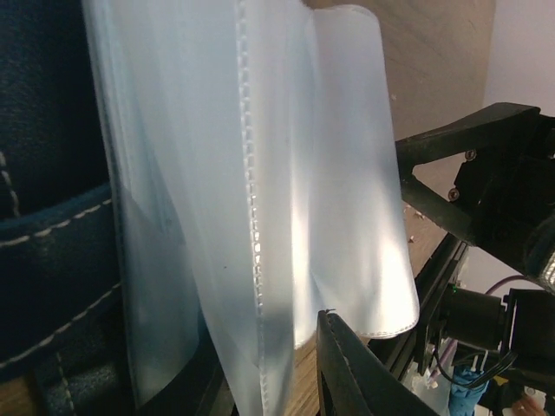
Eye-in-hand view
When you look at this photo, can you tell me which of the two, the surface at column 501, row 326 or the navy stitched panel @ column 43, row 216, is positioned farther away from the camera that took it?
surface at column 501, row 326
Depth to the surface at column 153, row 204, please. (in centimetres) Number only.
7.6
Which is at a greater distance from the camera, the surface at column 186, row 216 or the surface at column 382, row 113?
surface at column 382, row 113
Depth of the surface at column 166, row 330 from the viewer? (in centimetres) Number only.
8.4
Say which is nearer to the lens: the surface at column 333, row 172 or the surface at column 288, row 129.
surface at column 288, row 129
I'm wondering how far the navy stitched panel @ column 43, row 216 is from the surface at column 333, row 172. (in centimetres) Number only.
7.9
